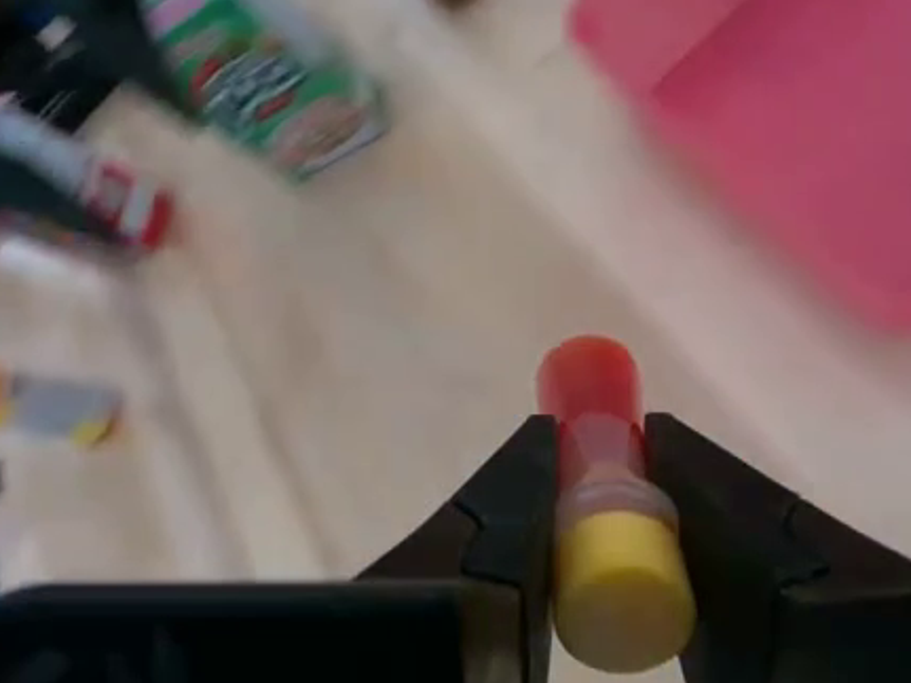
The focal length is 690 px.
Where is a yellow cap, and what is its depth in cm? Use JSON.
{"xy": [622, 586], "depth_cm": 7.4}
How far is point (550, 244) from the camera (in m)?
0.331
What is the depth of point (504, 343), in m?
0.325
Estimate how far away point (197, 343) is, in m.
0.418
